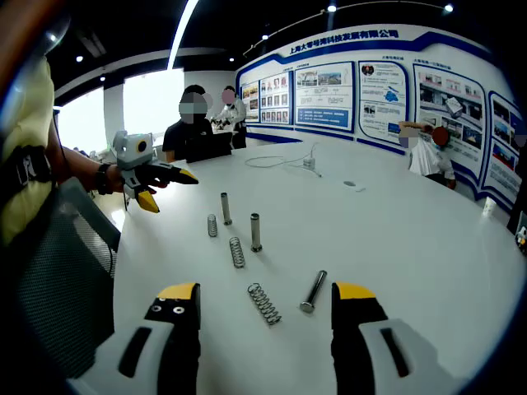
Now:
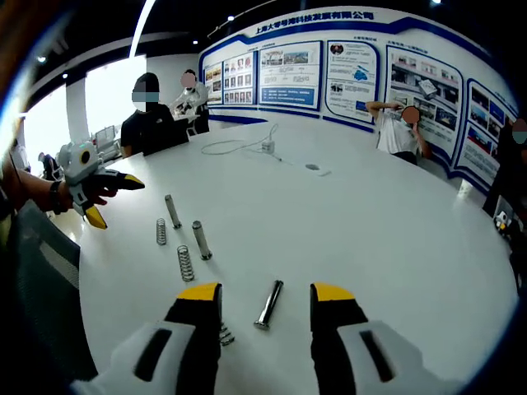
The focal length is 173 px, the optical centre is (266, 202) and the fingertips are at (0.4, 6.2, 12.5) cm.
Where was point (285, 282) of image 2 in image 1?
[328, 272]
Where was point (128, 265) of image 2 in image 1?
[176, 251]
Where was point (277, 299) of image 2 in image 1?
[320, 287]
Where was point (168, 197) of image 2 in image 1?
[223, 194]
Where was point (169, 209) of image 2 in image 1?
[223, 205]
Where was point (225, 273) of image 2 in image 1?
[274, 263]
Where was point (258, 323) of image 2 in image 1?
[305, 304]
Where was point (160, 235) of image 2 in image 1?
[211, 228]
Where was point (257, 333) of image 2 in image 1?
[300, 315]
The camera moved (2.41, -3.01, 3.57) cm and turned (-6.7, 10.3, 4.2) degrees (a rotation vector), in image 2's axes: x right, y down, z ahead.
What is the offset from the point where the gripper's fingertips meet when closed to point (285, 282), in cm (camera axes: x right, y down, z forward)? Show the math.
In image 1: (328, 272)
Lens distortion: small
With the camera's turn undone = (328, 272) rotated by (6.7, -10.3, -4.2) degrees = (297, 244)
Parallax in y = 244 - 282 = -38 px
Pixels from centre = 244 - 202 = 42 px
Depth = (focal length × move down - pixels from centre × move ahead) / parallax = (173 × (-3.01) - 42 × 3.57) / (-38) = (-520.73 - 149.94) / (-38) = -670.67 / (-38) = 17.6 cm
Right of the camera ≈ 2.1 cm
Down from the camera ≈ 8.8 cm
From the fingertips = (right, down, depth) - fingertips = (2.1, 8.8, 17.6) - (0.4, 6.2, 12.5) = (1.7, 2.6, 5.1) cm
Between the fingers? no
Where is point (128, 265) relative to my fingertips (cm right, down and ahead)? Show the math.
In image 1: (176, 251)
Lens distortion: too large to triangulate
Depth ≈ 18.0 cm
Right of the camera ≈ -20.0 cm
Down from the camera ≈ 9.1 cm
From the fingertips = (right, down, depth) - fingertips = (-20.0, 9.1, 18.0) - (0.4, 6.2, 12.5) = (-20.4, 2.9, 5.5) cm
Between the fingers? no
